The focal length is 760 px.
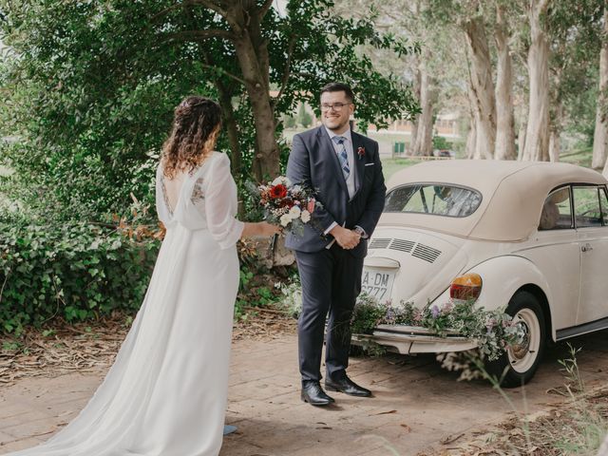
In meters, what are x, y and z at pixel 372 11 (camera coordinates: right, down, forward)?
(0.92, -2.88, 10.17)

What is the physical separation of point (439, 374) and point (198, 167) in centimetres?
320

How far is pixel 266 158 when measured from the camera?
405 inches

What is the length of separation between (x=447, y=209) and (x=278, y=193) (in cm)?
218

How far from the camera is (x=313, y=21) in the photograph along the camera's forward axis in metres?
10.3

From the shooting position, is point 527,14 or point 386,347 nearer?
point 386,347

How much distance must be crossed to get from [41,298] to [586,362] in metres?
5.12

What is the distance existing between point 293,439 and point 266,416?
477 mm

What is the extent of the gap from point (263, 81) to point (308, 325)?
5184 mm

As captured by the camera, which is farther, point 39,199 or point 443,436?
point 39,199

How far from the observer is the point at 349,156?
5.84 metres

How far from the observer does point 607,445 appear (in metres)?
2.79

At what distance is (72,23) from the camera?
867cm

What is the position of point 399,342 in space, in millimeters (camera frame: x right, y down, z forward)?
(745, 894, 5957)

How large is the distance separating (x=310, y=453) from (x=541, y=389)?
2.44m

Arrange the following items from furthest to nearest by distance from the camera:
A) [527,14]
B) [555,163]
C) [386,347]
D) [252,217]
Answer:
[527,14], [252,217], [555,163], [386,347]

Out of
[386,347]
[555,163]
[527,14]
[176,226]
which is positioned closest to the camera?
[176,226]

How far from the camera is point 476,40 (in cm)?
2539

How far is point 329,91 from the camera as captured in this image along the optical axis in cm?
570

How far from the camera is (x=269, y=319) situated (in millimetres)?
8406

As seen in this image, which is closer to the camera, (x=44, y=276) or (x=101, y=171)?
(x=44, y=276)

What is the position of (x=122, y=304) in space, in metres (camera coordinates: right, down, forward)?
(-1.88, 0.79, 7.90)

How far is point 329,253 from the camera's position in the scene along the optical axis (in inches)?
223
